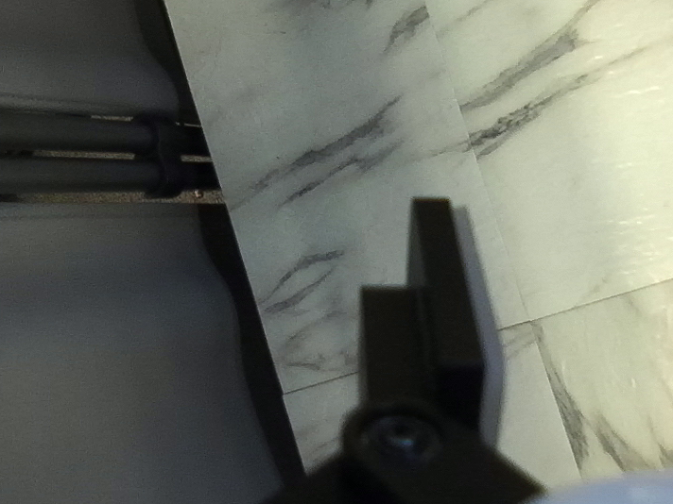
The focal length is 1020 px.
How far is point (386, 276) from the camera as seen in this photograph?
0.563 meters

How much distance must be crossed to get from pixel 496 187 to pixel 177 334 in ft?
0.637

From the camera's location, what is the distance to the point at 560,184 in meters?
0.519

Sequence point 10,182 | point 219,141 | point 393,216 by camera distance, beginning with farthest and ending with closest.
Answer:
point 219,141
point 393,216
point 10,182

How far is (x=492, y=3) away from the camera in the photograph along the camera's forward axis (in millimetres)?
529

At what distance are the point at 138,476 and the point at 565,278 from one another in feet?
0.778

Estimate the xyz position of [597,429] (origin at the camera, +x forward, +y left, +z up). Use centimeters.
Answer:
(51.7, -13.2, -9.0)

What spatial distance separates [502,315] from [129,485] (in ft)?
0.683

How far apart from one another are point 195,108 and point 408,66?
0.140 metres

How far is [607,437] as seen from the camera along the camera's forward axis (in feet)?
1.691

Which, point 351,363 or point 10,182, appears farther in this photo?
point 351,363

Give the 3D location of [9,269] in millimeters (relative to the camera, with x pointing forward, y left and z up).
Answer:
(481, 154, -8)

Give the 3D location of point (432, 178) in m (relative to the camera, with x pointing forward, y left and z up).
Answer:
(0.549, -0.051, 0.039)

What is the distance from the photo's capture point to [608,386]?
20.21 inches

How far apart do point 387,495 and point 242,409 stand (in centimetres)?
51.5

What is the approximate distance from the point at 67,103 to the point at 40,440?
0.184 metres

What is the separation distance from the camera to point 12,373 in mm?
462

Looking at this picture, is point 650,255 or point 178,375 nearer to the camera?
point 650,255

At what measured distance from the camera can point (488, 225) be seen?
0.537 m

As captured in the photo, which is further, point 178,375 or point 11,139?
point 178,375

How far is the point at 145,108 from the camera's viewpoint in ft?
1.976

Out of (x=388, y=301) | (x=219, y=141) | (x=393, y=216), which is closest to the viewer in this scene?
(x=388, y=301)

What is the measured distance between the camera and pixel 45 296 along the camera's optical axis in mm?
496
